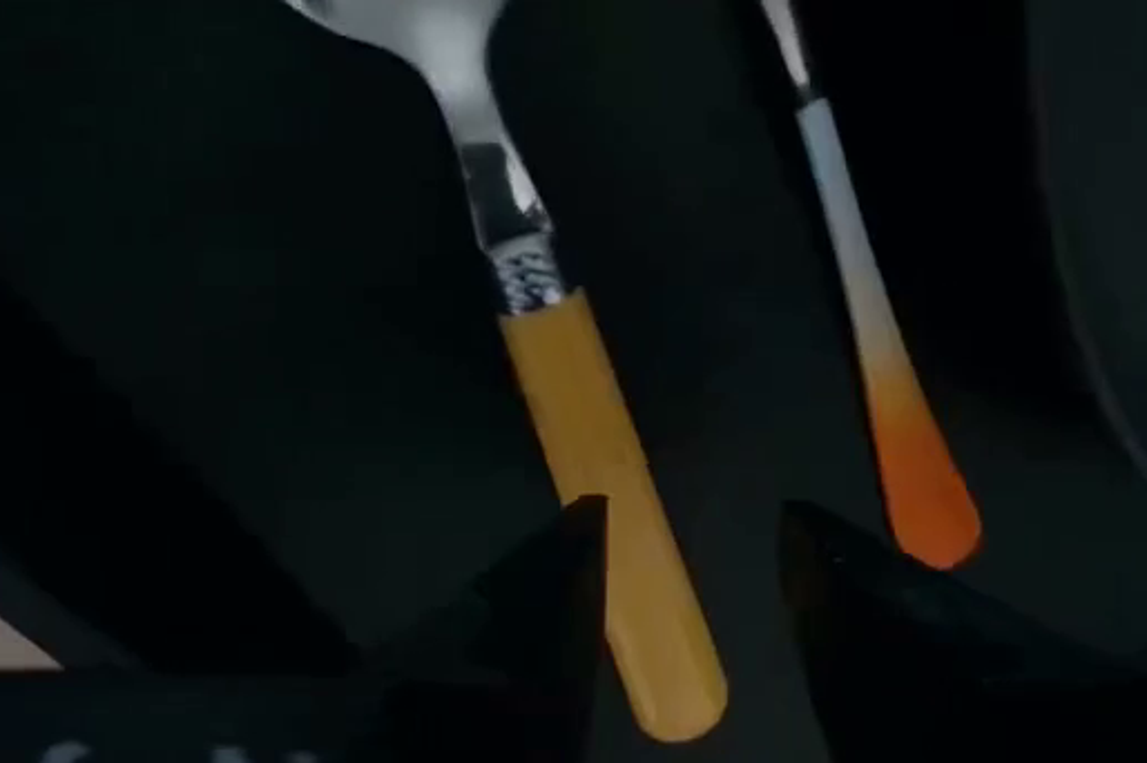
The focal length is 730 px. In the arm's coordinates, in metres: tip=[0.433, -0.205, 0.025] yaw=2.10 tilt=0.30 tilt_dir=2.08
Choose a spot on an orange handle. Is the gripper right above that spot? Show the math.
Orange handle: pixel (659, 634)
Spot straight below the gripper: (675, 496)
Offset right in the image ≈ -0.005 m
Offset up in the image ≈ -0.021 m
Image right, in the arm's axes = (cos(yaw), sin(yaw)) = (cos(2.10), sin(2.10)) = (-0.505, 0.863)
Image up, in the arm's axes = (-sin(yaw), cos(yaw)) = (-0.863, -0.505)
Move = offset right × image right + offset up × image up = -0.005 × (-0.505, 0.863) + (-0.021) × (-0.863, -0.505) = (0.021, 0.006) m
Goal = tip + move = (0.433, -0.205) + (0.021, 0.006) = (0.454, -0.199) m
Length of the move = √(0.021² + 0.006²) = 0.022 m
Lined up (within 0.02 m)? 0.022 ≥ 0.02, so no
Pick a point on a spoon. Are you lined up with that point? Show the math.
Spoon: pixel (545, 308)
Spot straight below the gripper: (675, 496)
Offset right in the image ≈ -0.019 m
Offset up in the image ≈ 0.032 m
Image right, in the arm's axes = (cos(yaw), sin(yaw)) = (cos(2.10), sin(2.10)) = (-0.505, 0.863)
Image up, in the arm's axes = (-sin(yaw), cos(yaw)) = (-0.863, -0.505)
Move = offset right × image right + offset up × image up = -0.019 × (-0.505, 0.863) + 0.032 × (-0.863, -0.505) = (-0.018, -0.033) m
Goal = tip + move = (0.433, -0.205) + (-0.018, -0.033) = (0.415, -0.238) m
Length of the move = √((-0.018)² + (-0.033)²) = 0.038 m
Lined up (within 0.02 m)? 0.038 ≥ 0.02, so no
